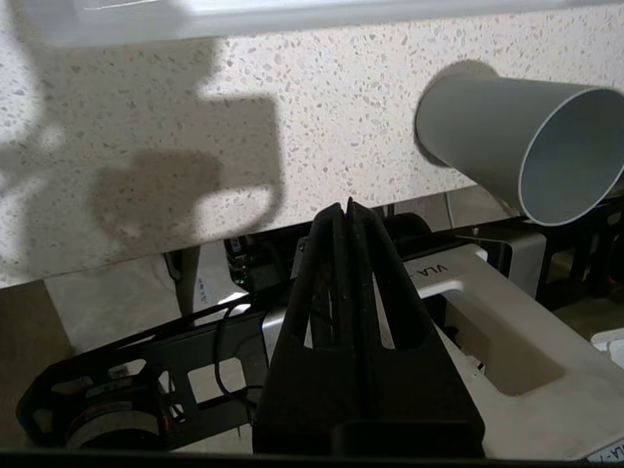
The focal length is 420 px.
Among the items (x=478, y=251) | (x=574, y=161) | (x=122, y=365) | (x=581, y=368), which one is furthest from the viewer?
(x=478, y=251)

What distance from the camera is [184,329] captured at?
42.1 centimetres

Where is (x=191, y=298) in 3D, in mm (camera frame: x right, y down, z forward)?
(-297, 159, 1034)

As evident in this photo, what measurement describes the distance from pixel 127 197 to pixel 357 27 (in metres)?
0.179

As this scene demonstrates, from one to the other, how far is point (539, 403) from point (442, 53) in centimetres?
26.8

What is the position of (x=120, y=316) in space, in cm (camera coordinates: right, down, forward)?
(-59.0, 25.6, 128.7)

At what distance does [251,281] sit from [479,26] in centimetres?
36.0

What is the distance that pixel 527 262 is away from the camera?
53.4cm

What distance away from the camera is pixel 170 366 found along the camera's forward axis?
42.0cm

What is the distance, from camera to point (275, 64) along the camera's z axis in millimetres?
261

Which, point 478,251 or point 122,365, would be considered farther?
point 478,251

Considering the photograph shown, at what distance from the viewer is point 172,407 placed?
0.439m

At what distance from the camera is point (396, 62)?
28.8 centimetres

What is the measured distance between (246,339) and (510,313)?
0.264m

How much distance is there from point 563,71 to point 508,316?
0.724 feet

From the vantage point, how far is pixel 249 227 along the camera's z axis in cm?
30.2

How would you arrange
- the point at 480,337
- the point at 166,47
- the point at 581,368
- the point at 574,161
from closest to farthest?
the point at 166,47
the point at 574,161
the point at 581,368
the point at 480,337

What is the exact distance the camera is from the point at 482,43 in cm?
30.6

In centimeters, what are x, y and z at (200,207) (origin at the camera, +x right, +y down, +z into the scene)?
(-7.5, -1.7, 28.3)

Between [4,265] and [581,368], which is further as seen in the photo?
[581,368]

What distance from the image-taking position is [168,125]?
0.253 m

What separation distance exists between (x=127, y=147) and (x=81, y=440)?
0.270m

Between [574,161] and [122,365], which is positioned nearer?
[574,161]
